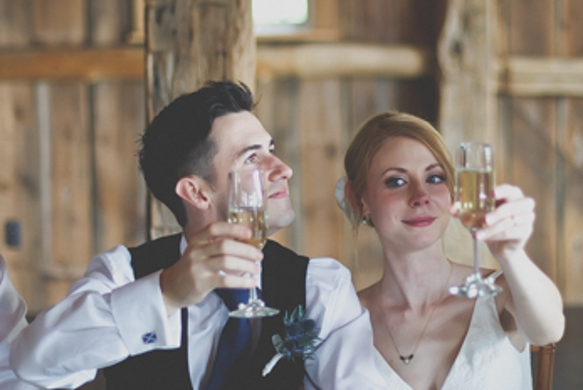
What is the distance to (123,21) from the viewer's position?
17.3 ft

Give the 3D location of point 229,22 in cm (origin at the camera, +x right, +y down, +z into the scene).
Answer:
(-18, -49, 298)

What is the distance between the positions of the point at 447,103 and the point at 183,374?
10.4 feet

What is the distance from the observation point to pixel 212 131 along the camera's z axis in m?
2.02

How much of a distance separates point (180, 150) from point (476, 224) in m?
0.64

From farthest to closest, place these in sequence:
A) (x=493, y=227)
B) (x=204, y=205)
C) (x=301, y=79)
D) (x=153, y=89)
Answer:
(x=301, y=79), (x=153, y=89), (x=204, y=205), (x=493, y=227)

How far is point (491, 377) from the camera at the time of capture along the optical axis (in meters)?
2.05

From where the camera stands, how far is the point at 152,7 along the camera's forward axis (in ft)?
9.79

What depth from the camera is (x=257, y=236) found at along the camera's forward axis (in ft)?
5.51

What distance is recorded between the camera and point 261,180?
66.3 inches

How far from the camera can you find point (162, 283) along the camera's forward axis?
68.6 inches

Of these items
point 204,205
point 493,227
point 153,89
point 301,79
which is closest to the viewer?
point 493,227

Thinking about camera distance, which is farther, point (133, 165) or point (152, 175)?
point (133, 165)

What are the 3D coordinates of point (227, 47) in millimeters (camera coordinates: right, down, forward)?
(-181, -417, 2981)

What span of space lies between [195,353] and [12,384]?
377 millimetres

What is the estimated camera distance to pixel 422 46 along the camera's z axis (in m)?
5.10

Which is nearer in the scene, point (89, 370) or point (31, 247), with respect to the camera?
point (89, 370)

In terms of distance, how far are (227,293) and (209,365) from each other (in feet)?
0.48

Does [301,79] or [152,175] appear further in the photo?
[301,79]

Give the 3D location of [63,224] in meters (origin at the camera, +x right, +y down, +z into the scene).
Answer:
(-1.16, 0.15, 5.44)

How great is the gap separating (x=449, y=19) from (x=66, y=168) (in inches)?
81.6

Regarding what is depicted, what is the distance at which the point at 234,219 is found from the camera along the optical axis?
1.68 m

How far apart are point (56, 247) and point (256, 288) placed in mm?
3702
